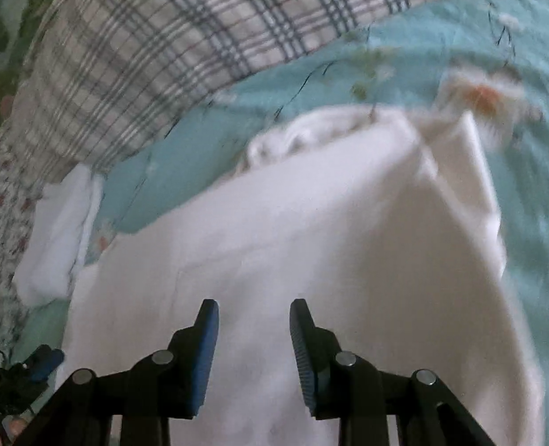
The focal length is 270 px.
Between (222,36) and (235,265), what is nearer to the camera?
(235,265)

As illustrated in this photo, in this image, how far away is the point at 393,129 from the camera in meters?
0.202

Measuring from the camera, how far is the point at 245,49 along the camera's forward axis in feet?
1.049

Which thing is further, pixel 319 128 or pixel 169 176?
pixel 169 176

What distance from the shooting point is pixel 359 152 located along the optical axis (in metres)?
0.208

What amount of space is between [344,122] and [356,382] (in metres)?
0.222

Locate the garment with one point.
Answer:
(300,256)

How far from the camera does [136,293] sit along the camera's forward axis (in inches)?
9.83

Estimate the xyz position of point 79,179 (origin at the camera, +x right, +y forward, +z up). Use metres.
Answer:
(-0.451, 0.511, 0.109)

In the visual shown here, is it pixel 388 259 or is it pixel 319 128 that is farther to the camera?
pixel 319 128

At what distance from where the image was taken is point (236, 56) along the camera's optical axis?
32.8cm

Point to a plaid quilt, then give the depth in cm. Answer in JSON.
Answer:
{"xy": [167, 34], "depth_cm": 29.7}

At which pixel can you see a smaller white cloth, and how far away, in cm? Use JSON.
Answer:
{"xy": [56, 234], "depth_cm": 45.4}

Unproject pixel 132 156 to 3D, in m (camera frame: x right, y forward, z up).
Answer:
(-0.292, 0.500, 0.142)

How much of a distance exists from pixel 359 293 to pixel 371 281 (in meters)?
0.010

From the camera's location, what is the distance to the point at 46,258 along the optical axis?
0.433 metres

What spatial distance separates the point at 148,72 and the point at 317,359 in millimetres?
442

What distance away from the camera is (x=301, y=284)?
186 millimetres

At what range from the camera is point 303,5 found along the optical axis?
0.263 metres

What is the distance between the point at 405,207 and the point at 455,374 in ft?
0.366
